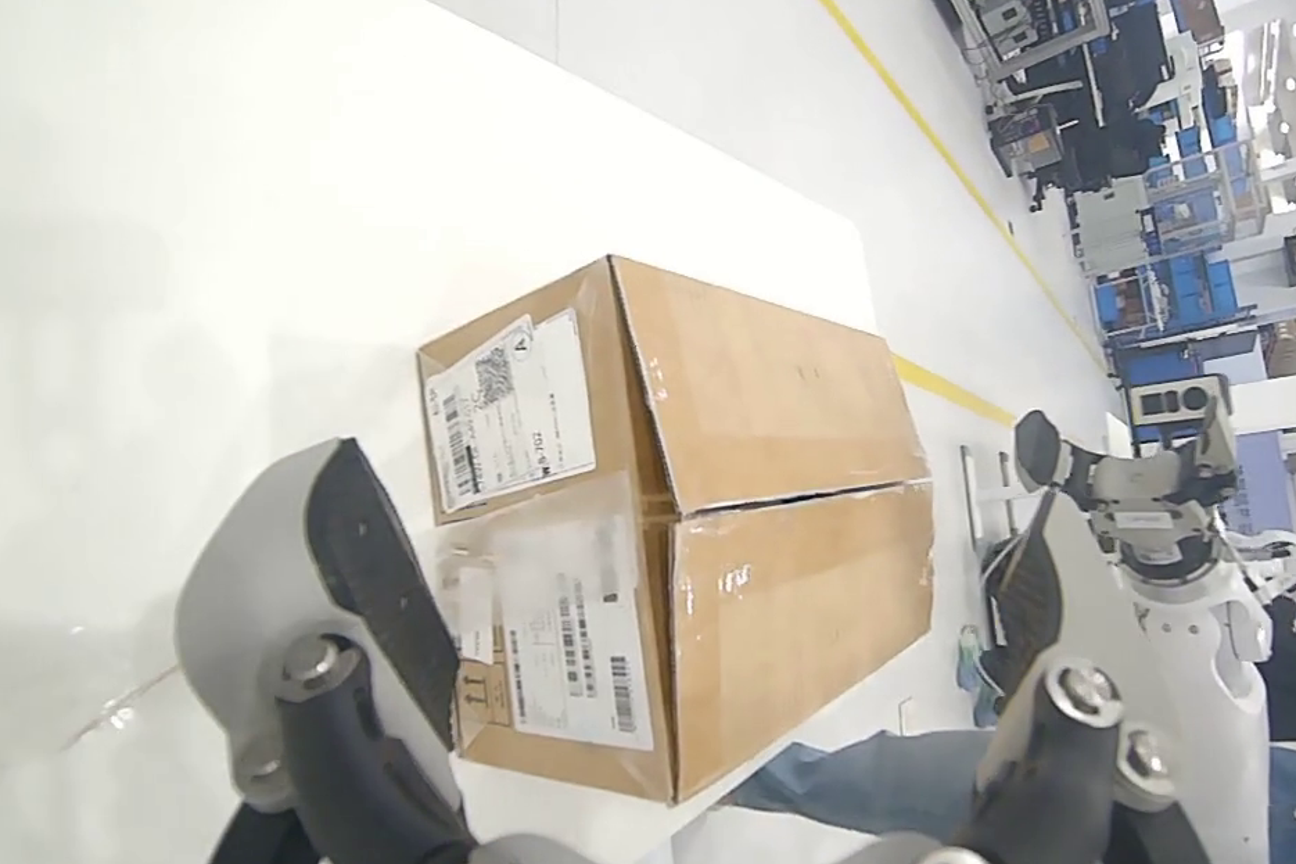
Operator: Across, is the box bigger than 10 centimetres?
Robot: Yes.
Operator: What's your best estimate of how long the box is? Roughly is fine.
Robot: Roughly 33 centimetres.
